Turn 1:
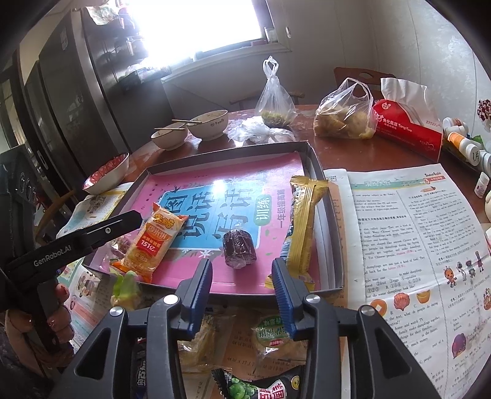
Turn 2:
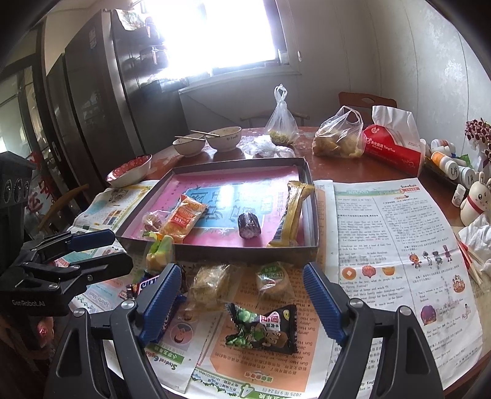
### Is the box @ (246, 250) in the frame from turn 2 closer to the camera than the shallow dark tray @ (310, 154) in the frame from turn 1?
yes

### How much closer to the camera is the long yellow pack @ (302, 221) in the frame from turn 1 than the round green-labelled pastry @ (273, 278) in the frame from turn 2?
0.034 m

